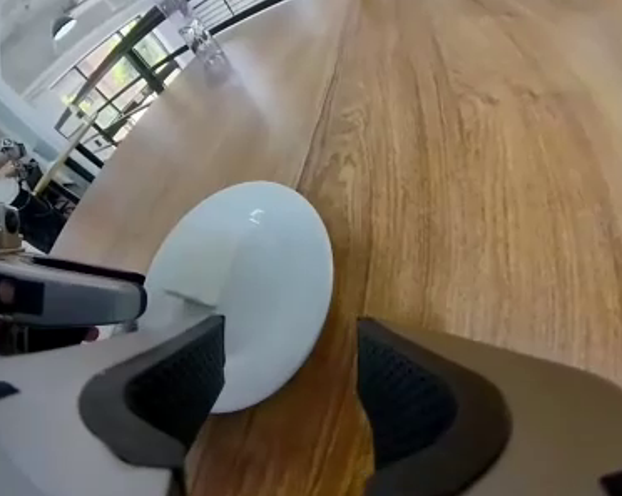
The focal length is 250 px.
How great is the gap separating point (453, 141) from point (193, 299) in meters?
0.19

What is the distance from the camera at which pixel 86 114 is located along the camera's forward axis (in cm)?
130.5

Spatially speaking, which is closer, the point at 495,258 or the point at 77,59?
the point at 495,258

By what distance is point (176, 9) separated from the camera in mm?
332

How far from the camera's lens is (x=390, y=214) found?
139 millimetres

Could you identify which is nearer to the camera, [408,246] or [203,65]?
[408,246]

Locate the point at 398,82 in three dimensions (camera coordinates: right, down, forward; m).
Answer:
(0.078, -0.137, 0.181)

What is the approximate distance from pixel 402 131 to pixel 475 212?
7.7 cm

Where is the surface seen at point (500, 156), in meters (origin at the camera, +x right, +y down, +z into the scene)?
(0.113, -0.049, 0.125)

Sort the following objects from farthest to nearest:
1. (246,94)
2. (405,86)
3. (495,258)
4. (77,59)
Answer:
(77,59), (246,94), (405,86), (495,258)

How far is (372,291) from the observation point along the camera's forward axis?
12.6cm

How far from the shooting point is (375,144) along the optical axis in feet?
0.54

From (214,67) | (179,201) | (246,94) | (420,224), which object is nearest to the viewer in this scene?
(420,224)

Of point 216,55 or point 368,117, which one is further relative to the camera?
point 216,55

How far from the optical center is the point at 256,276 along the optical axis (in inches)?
5.32

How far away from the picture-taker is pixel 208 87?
1.150ft

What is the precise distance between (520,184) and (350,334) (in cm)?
12.0

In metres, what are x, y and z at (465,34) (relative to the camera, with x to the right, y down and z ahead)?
(0.163, -0.203, 0.177)

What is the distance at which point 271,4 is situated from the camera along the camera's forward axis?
605mm

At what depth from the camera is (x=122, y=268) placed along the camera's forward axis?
21.5cm

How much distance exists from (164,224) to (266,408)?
7.25 inches

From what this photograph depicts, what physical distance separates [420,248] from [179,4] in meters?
0.62

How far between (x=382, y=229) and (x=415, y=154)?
5.7cm
